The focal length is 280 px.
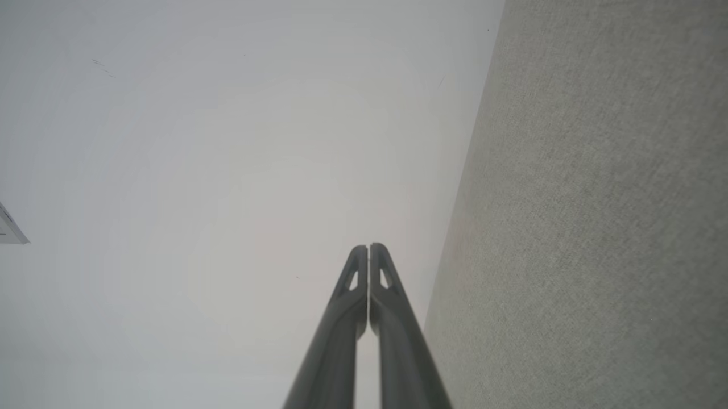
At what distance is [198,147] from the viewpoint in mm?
564

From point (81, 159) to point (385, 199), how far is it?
2.090ft

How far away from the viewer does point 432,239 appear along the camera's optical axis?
0.695 metres

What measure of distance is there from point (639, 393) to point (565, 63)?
20.6 cm

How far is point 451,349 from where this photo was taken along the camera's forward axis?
40.9 centimetres

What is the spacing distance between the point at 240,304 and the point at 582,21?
0.852 m

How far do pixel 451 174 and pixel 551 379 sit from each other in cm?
45.7

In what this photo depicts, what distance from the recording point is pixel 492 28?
1.548 feet

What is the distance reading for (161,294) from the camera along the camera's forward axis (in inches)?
29.02

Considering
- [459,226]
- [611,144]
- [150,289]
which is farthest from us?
[150,289]

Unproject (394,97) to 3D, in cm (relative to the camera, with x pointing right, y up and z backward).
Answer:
(6.2, 20.1, -53.4)

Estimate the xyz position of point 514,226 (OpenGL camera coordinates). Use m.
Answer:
(0.135, -0.021, -0.247)

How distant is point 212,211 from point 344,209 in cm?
30.2

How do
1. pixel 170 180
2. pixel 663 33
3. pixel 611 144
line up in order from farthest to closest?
pixel 170 180, pixel 611 144, pixel 663 33

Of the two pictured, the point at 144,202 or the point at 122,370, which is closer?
the point at 144,202

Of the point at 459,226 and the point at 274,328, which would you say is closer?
the point at 459,226

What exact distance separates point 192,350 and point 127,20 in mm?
889

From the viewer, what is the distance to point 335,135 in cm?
57.0

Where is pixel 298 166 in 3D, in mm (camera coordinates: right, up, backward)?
(-136, 78, -601)

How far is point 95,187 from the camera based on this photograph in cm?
58.0

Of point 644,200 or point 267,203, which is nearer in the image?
point 644,200

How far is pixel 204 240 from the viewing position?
647 mm

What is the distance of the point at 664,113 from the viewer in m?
0.124
